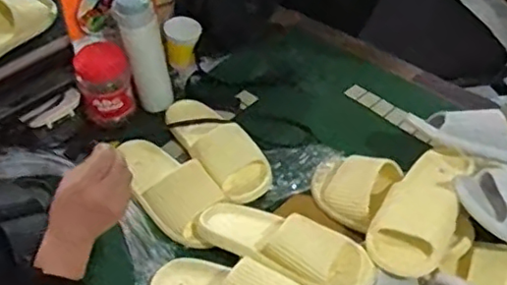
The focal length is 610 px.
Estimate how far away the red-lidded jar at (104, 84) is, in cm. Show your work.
Edges: (92, 40), (116, 126)
True span ≈ 16.0 cm
Span in the image = √((116 − 92)² + (126 − 40)²) = 89 px
Depth = focal length × true span ÷ span in the image = 610 × 16.0 ÷ 89 = 109.7 cm
